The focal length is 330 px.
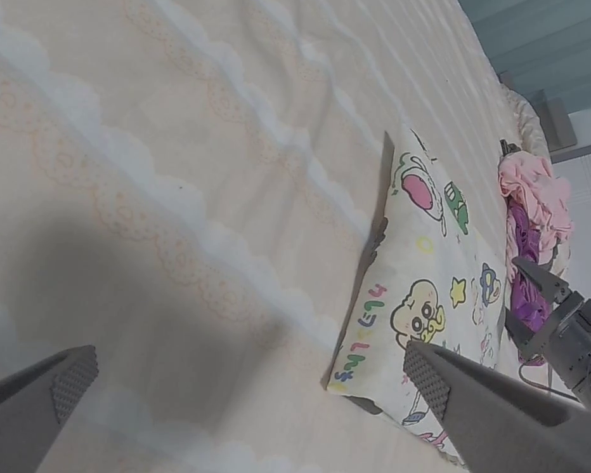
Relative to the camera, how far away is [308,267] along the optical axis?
17.9 centimetres

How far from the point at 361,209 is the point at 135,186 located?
15.3 cm

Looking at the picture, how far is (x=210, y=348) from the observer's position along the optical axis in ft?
0.426

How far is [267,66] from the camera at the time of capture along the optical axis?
0.177 meters

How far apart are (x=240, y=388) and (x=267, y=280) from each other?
51mm

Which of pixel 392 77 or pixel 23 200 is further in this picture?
pixel 392 77

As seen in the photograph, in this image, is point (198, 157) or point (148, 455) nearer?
point (148, 455)

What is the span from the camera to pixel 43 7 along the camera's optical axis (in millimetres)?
87

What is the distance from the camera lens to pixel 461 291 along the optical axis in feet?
0.798

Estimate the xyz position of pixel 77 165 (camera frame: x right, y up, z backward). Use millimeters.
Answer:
(-76, 23, -98)

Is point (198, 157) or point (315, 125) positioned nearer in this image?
point (198, 157)

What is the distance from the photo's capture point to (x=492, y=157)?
633 mm

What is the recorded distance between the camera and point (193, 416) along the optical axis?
0.392ft

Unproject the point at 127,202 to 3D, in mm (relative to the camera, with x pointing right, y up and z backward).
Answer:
(-62, 12, -112)

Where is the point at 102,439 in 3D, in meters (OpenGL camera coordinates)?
(-0.063, -0.072, -0.093)

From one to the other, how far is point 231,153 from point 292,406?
0.128 metres

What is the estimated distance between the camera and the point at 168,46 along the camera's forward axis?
130 millimetres

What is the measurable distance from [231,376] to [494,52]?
5.774 feet

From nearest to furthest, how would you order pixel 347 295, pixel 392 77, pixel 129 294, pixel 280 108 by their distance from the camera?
pixel 129 294, pixel 280 108, pixel 347 295, pixel 392 77

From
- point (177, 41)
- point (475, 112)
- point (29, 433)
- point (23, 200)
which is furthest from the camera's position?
point (475, 112)

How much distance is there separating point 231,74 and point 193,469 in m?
0.184

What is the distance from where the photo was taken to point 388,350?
0.562ft

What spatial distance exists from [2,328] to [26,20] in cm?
11.3
